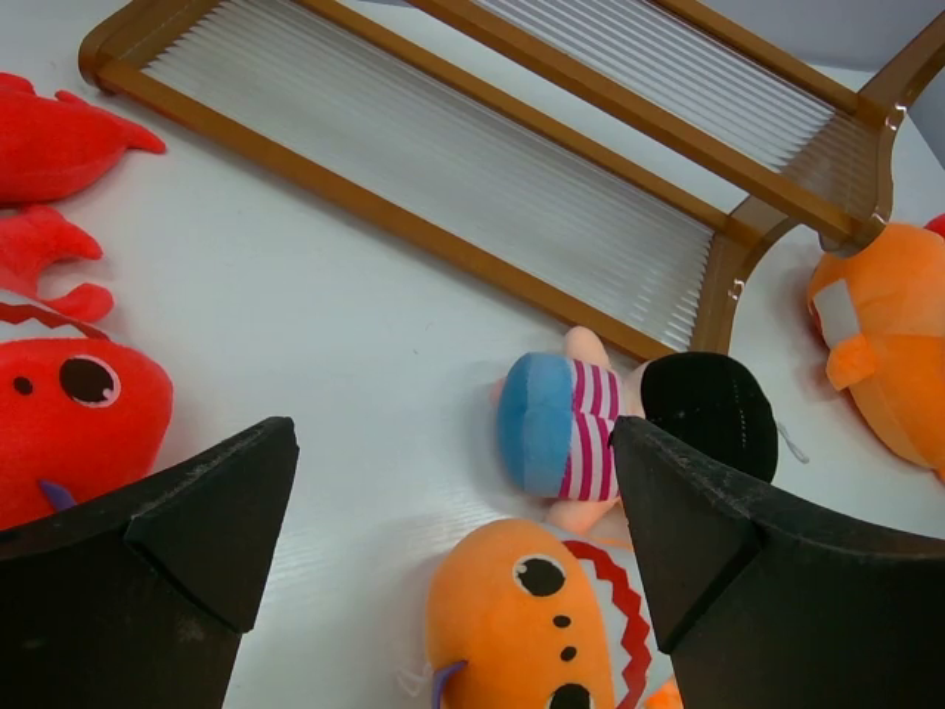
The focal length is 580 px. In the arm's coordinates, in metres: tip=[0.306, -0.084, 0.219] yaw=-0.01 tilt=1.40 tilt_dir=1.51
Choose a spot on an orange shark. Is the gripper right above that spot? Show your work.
Orange shark: pixel (524, 621)
Where the gripper would land: (366, 563)
Error right in the picture ≈ 0.059 m
Error up in the picture ≈ -0.036 m
Picture right, in the arm's axes = (cos(yaw), sin(yaw)) = (cos(-0.01), sin(-0.01)) = (1.000, -0.010)
Picture up, in the arm's axes = (-sin(yaw), cos(yaw)) = (0.010, 1.000)
Move = error right · picture right + error up · picture up = 0.059 · (1.000, -0.010) + (-0.036) · (0.010, 1.000) = (0.059, -0.037) m
Goal = tip + move = (0.306, -0.084) + (0.059, -0.037) = (0.365, -0.121) m
Distance to move = √(0.059² + (-0.037)²) = 0.070 m
Lined up (within 0.02 m)? 0.070 ≥ 0.02, so no
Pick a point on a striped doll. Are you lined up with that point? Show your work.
Striped doll: pixel (591, 429)
Where the gripper would land: (366, 563)
Error right in the picture ≈ 0.112 m
Error up in the picture ≈ 0.065 m
Picture right, in the arm's axes = (cos(yaw), sin(yaw)) = (cos(-0.01), sin(-0.01)) = (1.000, -0.010)
Picture up, in the arm's axes = (-sin(yaw), cos(yaw)) = (0.010, 1.000)
Move = error right · picture right + error up · picture up = 0.112 · (1.000, -0.010) + 0.065 · (0.010, 1.000) = (0.113, 0.064) m
Goal = tip + move = (0.306, -0.084) + (0.113, 0.064) = (0.419, -0.020) m
Distance to move = √(0.113² + 0.064²) = 0.130 m
Lined up (within 0.02 m)? 0.130 ≥ 0.02, so no
